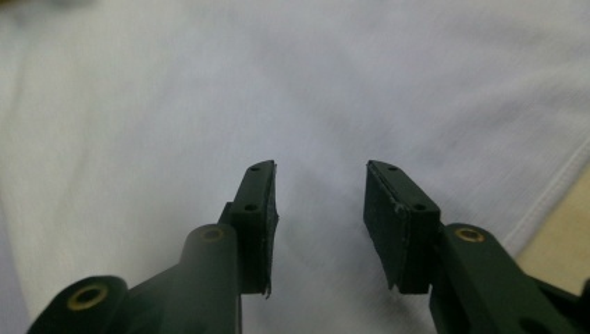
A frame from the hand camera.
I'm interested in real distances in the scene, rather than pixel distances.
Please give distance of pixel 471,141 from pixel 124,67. 23.2cm
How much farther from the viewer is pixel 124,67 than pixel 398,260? 14.6cm
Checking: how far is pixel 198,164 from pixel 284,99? 6.3cm
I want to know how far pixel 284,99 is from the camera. 18.1cm
